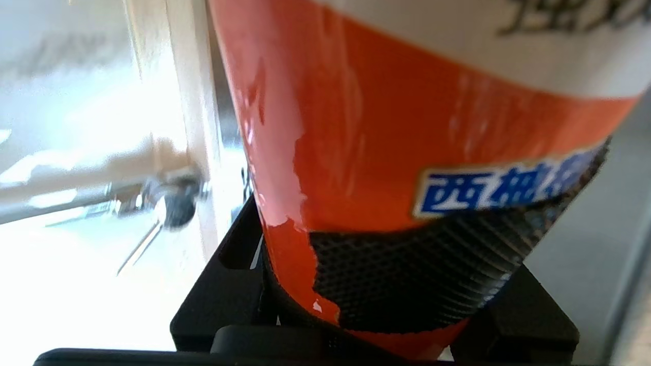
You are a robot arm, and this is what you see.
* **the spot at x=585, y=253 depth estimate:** 0.302 meters.
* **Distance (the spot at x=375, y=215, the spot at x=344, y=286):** 0.019 meters.
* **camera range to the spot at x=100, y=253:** 0.462 meters.
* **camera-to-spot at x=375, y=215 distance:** 0.055 meters.
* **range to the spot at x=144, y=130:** 0.441 meters.
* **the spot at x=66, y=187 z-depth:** 0.405 meters.
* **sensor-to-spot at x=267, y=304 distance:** 0.082 meters.
